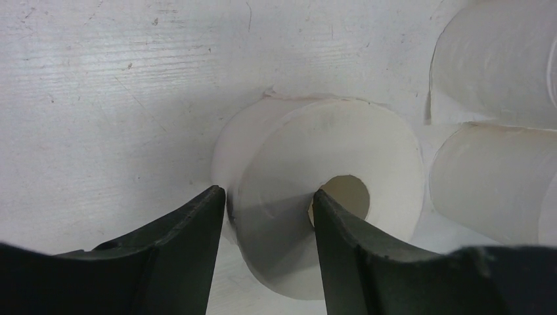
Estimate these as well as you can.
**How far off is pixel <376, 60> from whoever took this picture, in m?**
0.248 metres

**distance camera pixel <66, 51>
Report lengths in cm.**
17.6 centimetres

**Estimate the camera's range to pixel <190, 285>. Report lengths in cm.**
9.2 centimetres

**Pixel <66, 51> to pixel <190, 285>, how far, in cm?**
17.3 centimetres

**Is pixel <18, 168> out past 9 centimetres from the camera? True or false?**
True

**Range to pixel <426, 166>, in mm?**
295 millimetres

